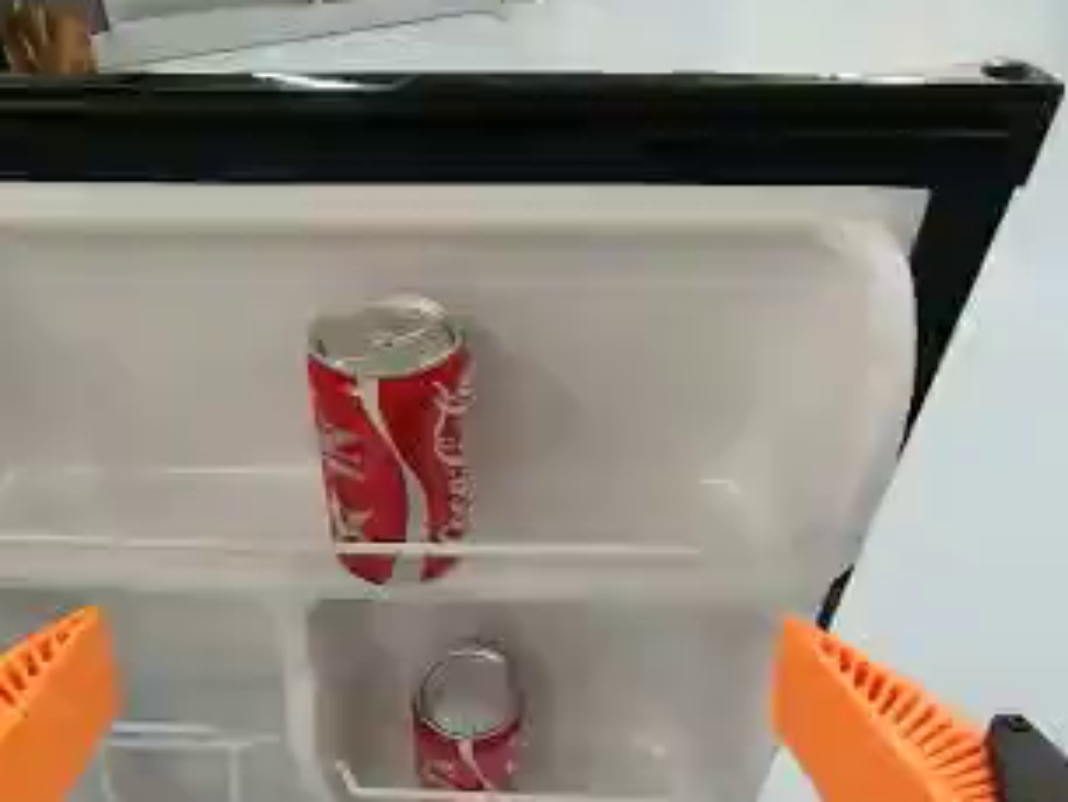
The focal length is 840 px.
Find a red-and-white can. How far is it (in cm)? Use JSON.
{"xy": [393, 390], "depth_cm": 27.6}
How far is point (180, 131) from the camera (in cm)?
28.5
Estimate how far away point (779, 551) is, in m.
0.315
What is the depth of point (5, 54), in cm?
271.6
